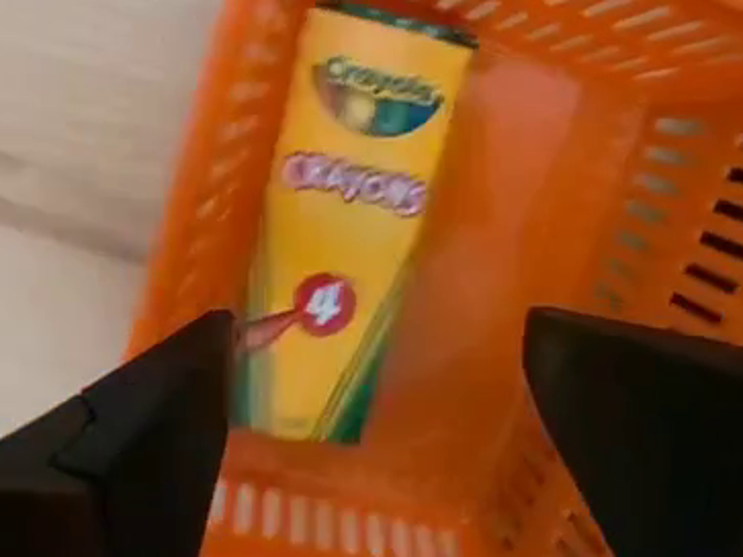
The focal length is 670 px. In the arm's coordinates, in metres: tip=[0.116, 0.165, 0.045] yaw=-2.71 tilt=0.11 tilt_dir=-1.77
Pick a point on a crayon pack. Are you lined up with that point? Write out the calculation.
Crayon pack: at (348, 211)
Where the gripper would land: (364, 272)
Offset right in the picture ≈ -0.003 m
Offset up in the picture ≈ 0.013 m
Picture right, in the arm's axes = (cos(yaw), sin(yaw)) = (cos(-2.71), sin(-2.71)) = (-0.908, -0.418)
Picture up, in the arm's axes = (-sin(yaw), cos(yaw)) = (0.418, -0.908)
Move = offset right × picture right + offset up × picture up = -0.003 × (-0.908, -0.418) + 0.013 × (0.418, -0.908) = (0.008, -0.011) m
Goal = tip + move = (0.116, 0.165) + (0.008, -0.011) = (0.124, 0.154) m
Length of the move = √(0.008² + (-0.011)²) = 0.014 m
Lined up (within 0.02 m)? 0.014 < 0.02, so yes
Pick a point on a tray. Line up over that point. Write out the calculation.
Tray: at (635, 127)
Where the gripper would land: (364, 272)
Offset right in the picture ≈ 0.068 m
Offset up in the picture ≈ 0.027 m
Picture right, in the arm's axes = (cos(yaw), sin(yaw)) = (cos(-2.71), sin(-2.71)) = (-0.908, -0.418)
Picture up, in the arm's axes = (-sin(yaw), cos(yaw)) = (0.418, -0.908)
Move = offset right × picture right + offset up × picture up = 0.068 × (-0.908, -0.418) + 0.027 × (0.418, -0.908) = (-0.050, -0.053) m
Goal = tip + move = (0.116, 0.165) + (-0.050, -0.053) = (0.066, 0.112) m
Length of the move = √((-0.050)² + (-0.053)²) = 0.073 m
Lined up already (within 0.02 m)? 0.073 ≥ 0.02, so no
